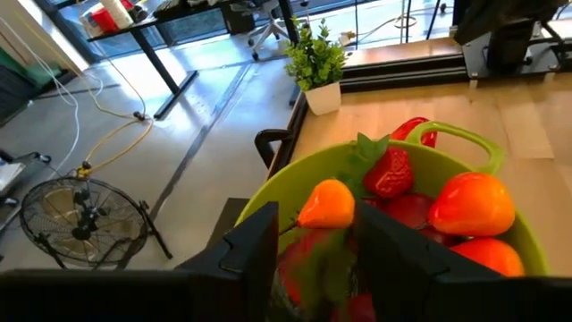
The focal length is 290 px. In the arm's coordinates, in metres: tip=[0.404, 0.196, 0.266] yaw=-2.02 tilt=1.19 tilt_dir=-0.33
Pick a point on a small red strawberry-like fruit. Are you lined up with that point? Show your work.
Small red strawberry-like fruit: pixel (388, 179)
Spot straight below the gripper: (339, 276)
Offset right in the image ~ 0.037 m
Offset up in the image ~ 0.051 m
Image right, in the arm's axes = (cos(yaw), sin(yaw)) = (cos(-2.02), sin(-2.02)) = (-0.434, -0.901)
Image up, in the arm's axes = (-sin(yaw), cos(yaw)) = (0.901, -0.434)
Move = offset right * image right + offset up * image up = 0.037 * (-0.434, -0.901) + 0.051 * (0.901, -0.434) = (0.030, -0.055) m
Goal = tip + move = (0.404, 0.196) + (0.030, -0.055) = (0.434, 0.141) m
Length of the move = sqrt(0.030**2 + (-0.055)**2) = 0.063 m
Lined up (within 0.02 m)? 0.063 >= 0.02, so no
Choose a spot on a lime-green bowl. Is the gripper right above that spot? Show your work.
Lime-green bowl: pixel (287, 189)
Spot straight below the gripper: (339, 276)
Offset right in the image ~ -0.028 m
Offset up in the image ~ 0.067 m
Image right, in the arm's axes = (cos(yaw), sin(yaw)) = (cos(-2.02), sin(-2.02)) = (-0.434, -0.901)
Image up, in the arm's axes = (-sin(yaw), cos(yaw)) = (0.901, -0.434)
Move = offset right * image right + offset up * image up = -0.028 * (-0.434, -0.901) + 0.067 * (0.901, -0.434) = (0.073, -0.004) m
Goal = tip + move = (0.404, 0.196) + (0.073, -0.004) = (0.477, 0.192) m
Length of the move = sqrt(0.073**2 + (-0.004)**2) = 0.073 m
Lined up (within 0.02 m)? 0.073 >= 0.02, so no
